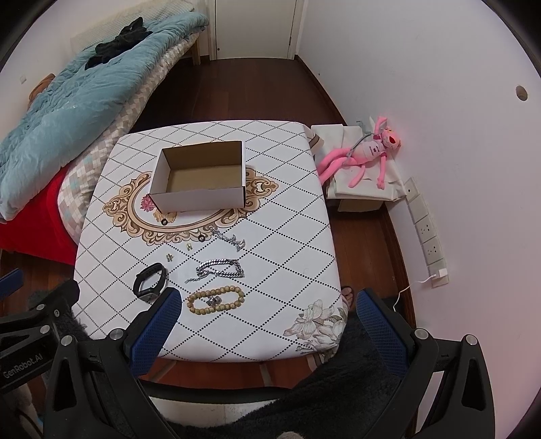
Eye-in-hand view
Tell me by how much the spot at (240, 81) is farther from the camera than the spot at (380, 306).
132.5cm.
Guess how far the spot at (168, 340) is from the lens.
28.6cm.
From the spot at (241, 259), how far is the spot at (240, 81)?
166.7cm.
